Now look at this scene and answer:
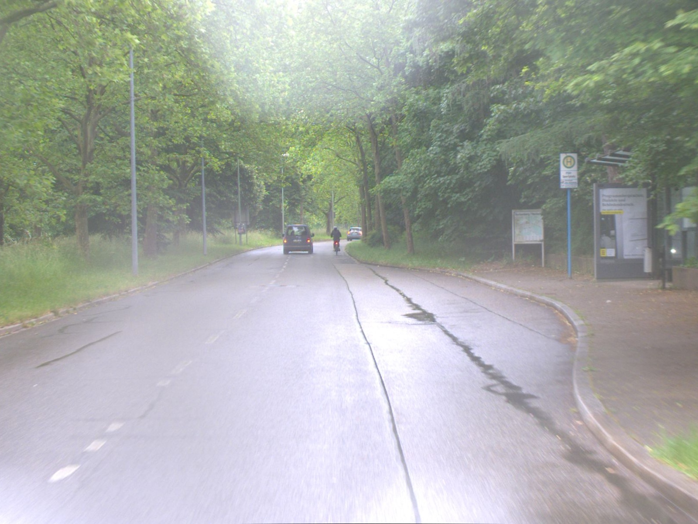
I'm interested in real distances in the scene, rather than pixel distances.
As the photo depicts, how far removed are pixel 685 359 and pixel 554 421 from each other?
492 centimetres

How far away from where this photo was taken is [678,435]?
424 inches

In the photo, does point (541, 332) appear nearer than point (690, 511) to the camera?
No

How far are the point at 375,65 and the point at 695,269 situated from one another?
34639mm

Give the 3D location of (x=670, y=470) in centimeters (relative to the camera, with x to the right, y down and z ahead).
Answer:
(196, 126, 909)

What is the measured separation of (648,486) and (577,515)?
930 millimetres

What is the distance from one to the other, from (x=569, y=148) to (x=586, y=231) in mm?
3195

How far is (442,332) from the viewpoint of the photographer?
2297 centimetres

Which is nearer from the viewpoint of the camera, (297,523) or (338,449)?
(297,523)

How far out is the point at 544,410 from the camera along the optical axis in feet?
43.4

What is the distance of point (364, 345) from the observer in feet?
66.5

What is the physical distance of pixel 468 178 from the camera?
171 feet

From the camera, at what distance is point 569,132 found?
38.1m

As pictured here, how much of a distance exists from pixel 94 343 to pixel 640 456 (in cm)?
1233

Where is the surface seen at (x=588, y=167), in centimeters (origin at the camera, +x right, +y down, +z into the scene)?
(626, -244, 3896)

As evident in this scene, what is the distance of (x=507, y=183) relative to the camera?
49.9 metres

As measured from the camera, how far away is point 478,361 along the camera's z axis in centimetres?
1784

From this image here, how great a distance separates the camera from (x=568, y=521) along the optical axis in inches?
318

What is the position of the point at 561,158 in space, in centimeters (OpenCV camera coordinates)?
(612, -296, 4308)

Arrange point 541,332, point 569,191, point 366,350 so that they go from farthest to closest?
point 569,191, point 541,332, point 366,350

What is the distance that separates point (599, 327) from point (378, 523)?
13.8 meters

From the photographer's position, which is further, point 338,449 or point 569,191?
point 569,191

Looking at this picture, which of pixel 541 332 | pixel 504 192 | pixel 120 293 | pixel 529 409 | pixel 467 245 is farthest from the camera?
pixel 467 245
